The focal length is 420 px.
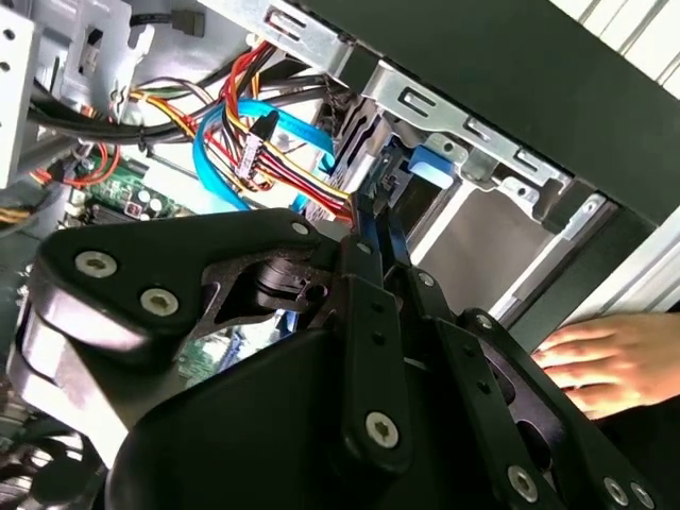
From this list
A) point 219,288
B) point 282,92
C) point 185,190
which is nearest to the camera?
point 219,288

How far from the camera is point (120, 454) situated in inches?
2.19

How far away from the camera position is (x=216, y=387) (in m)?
0.07

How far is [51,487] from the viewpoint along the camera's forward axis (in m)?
0.31

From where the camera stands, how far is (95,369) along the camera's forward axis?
6.6cm

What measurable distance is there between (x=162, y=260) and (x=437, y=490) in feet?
0.20

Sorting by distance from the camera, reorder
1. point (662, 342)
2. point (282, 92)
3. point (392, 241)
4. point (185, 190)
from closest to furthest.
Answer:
point (392, 241), point (282, 92), point (185, 190), point (662, 342)

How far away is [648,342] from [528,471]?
406mm

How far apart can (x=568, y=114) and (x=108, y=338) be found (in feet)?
0.47

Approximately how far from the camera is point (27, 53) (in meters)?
0.13

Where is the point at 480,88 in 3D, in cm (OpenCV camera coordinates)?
(4.4, -5.1, 13.0)

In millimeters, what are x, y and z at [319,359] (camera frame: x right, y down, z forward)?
(-4, 21, 83)

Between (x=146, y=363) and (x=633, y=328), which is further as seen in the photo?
(x=633, y=328)

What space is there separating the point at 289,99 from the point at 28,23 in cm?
11.8

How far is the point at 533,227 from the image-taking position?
0.667 feet

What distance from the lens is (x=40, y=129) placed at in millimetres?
234

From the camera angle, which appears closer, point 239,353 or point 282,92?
point 282,92

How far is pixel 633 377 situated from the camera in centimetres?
37.7

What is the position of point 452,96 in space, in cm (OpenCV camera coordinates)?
(3.5, -4.9, 13.1)

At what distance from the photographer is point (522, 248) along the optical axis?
20.7cm

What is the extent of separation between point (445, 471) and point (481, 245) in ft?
0.63

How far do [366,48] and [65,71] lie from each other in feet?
0.61

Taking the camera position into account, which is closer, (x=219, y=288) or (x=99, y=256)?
(x=99, y=256)
